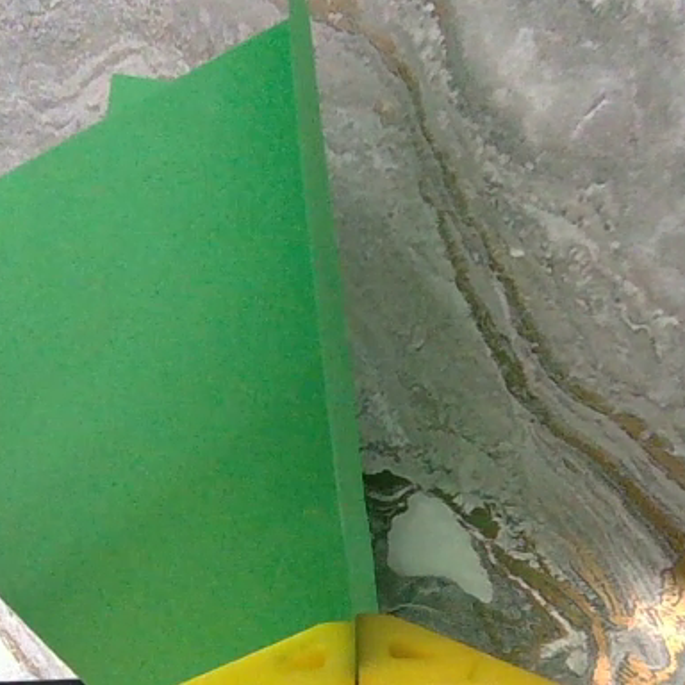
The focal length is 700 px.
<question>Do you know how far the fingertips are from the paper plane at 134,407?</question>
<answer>The gap is 4.5 centimetres.</answer>
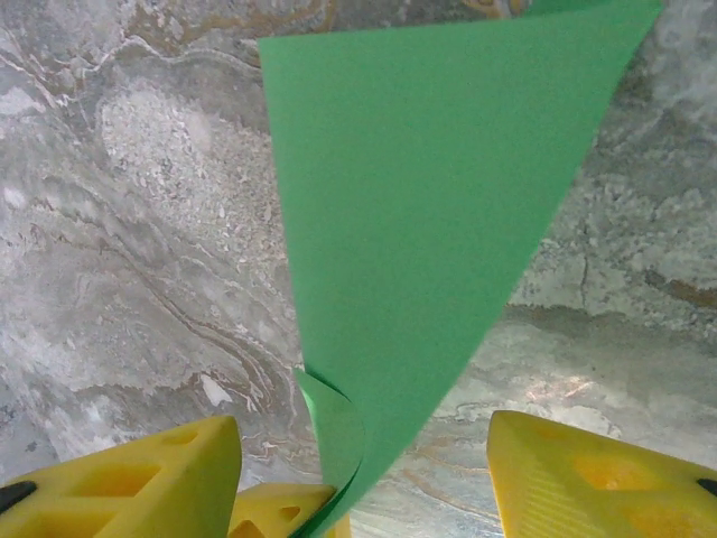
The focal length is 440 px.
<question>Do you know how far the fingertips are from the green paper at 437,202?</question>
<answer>The gap is 5.3 centimetres.</answer>
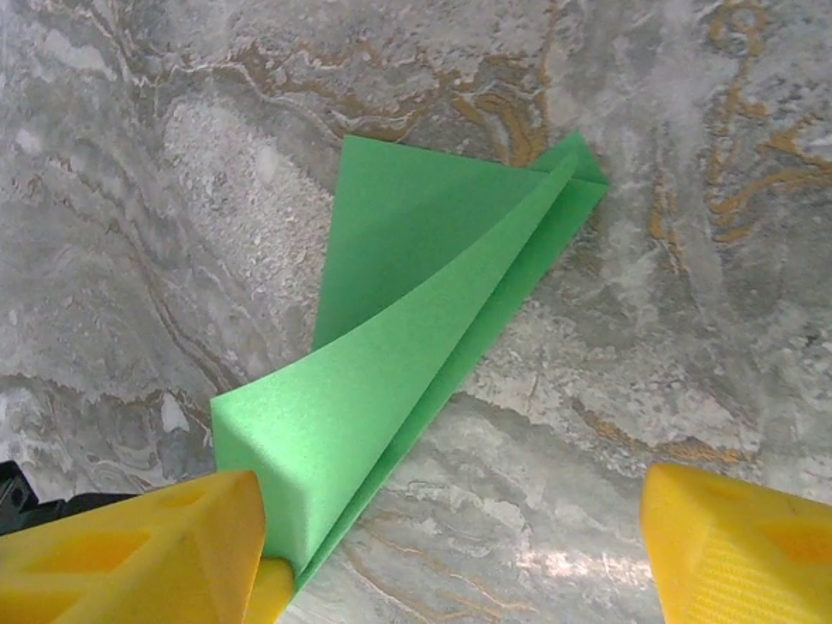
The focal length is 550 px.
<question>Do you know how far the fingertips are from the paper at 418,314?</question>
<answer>The gap is 4.8 centimetres.</answer>
